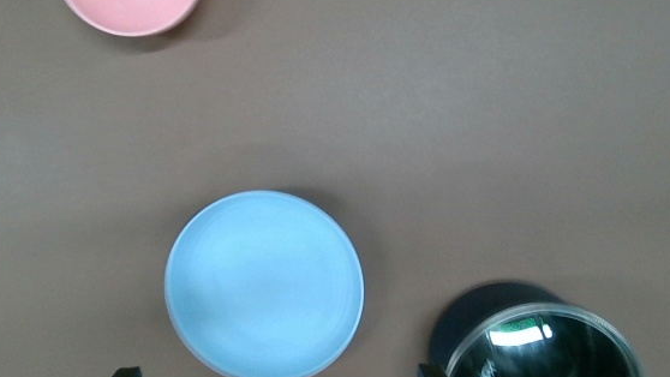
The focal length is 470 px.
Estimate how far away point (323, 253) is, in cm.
47.8
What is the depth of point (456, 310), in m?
0.45
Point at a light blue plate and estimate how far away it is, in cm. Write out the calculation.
Position in the image: (264, 287)
Endpoints: (166, 288), (363, 288)
Apparent span = 363 - 166 = 197 px
Physical span ≈ 20.0 cm
Distance = focal length * physical span / apparent span = 470 * 20.0 / 197 = 47.7 cm
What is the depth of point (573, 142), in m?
0.45
